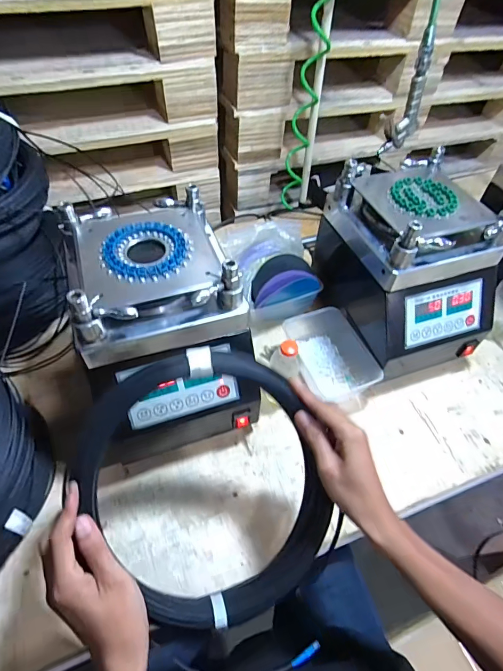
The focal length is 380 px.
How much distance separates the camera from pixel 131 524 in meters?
0.54

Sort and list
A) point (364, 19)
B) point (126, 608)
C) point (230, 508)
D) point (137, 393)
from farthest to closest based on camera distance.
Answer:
point (364, 19) → point (230, 508) → point (137, 393) → point (126, 608)

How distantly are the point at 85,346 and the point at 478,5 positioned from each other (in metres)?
1.57

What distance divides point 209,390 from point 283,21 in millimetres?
819

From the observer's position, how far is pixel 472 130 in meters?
1.36

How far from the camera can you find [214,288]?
0.46m

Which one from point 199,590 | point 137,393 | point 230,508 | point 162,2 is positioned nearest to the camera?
point 137,393

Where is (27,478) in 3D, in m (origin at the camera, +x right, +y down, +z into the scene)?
(-0.302, 0.193, 0.511)

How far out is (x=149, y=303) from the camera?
0.47m

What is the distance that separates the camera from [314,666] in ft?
1.42

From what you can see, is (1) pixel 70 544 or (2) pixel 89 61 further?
(2) pixel 89 61

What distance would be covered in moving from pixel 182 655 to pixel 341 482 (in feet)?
1.13

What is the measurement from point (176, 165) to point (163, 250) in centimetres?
55.9

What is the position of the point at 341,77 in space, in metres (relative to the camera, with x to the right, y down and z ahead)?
(0.260, -0.742, 1.087)

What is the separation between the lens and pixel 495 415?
68.3 centimetres

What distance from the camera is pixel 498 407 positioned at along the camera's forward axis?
2.275 feet

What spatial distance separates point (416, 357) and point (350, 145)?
67.4 centimetres

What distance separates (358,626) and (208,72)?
3.523 feet

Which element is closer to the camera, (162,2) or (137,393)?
(137,393)

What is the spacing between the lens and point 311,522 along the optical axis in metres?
0.44

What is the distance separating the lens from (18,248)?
659 millimetres

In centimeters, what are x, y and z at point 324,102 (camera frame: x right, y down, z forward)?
(19.7, -63.0, 102.3)

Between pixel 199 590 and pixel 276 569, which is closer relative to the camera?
pixel 276 569
